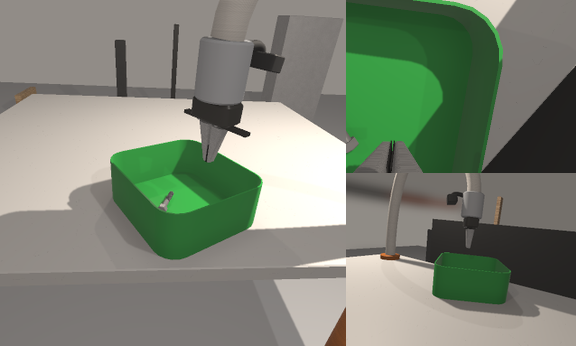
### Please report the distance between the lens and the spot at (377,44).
I'd estimate 9.6 inches.

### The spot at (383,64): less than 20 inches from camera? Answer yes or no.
yes

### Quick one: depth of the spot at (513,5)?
About 10.3 inches from the camera.

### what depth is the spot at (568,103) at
It's roughly 34.5 inches from the lens.

